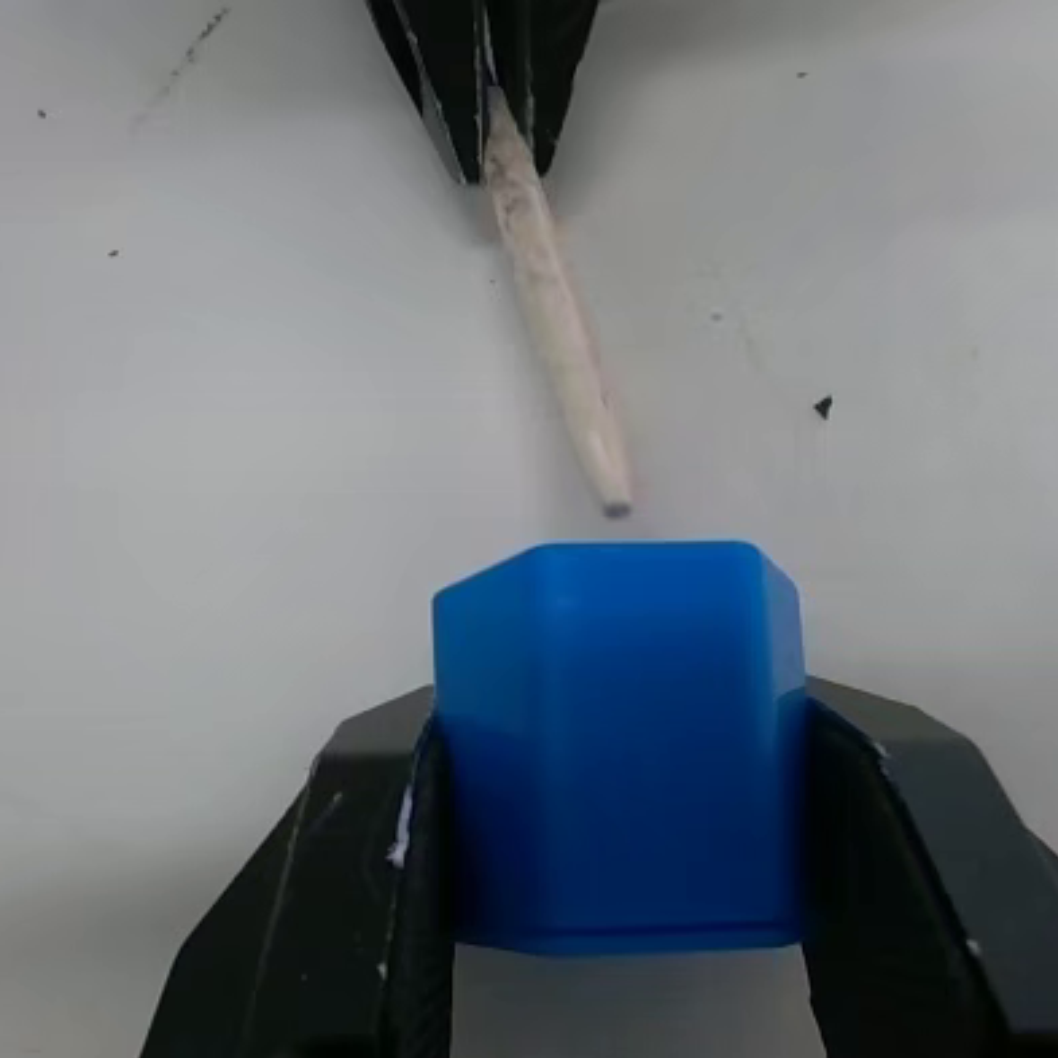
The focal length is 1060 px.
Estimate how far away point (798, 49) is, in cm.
12.6
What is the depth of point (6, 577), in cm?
10.5
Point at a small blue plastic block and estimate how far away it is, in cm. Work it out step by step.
Pixel: (623, 738)
Opposite edges: (619, 542), (619, 951)
Span in the image = 951 - 542 = 409 px
True span: about 3.0 cm
Depth = focal length * true span / span in the image = 1060 * 3.0 / 409 = 7.8 cm
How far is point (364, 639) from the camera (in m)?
0.106
